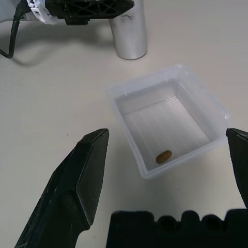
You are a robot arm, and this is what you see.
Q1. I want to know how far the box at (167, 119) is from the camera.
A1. I'd say 0.264 metres.

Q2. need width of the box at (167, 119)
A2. Around 0.121 metres, I'd say.

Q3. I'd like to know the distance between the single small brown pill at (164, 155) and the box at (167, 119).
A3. It's about 0.059 metres.

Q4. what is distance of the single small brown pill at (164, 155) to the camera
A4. Its depth is about 0.222 metres.

